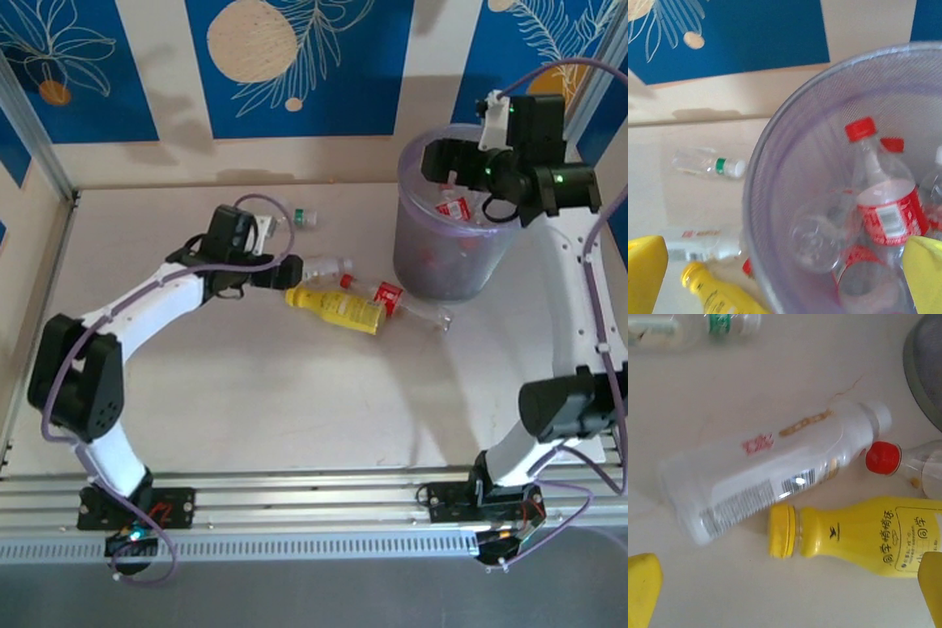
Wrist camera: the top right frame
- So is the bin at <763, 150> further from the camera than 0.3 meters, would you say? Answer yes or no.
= no
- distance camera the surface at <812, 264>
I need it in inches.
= 9.3
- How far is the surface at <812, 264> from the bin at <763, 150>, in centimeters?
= 11.5
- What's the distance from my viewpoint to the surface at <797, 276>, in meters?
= 0.219
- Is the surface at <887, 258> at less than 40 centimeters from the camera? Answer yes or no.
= yes
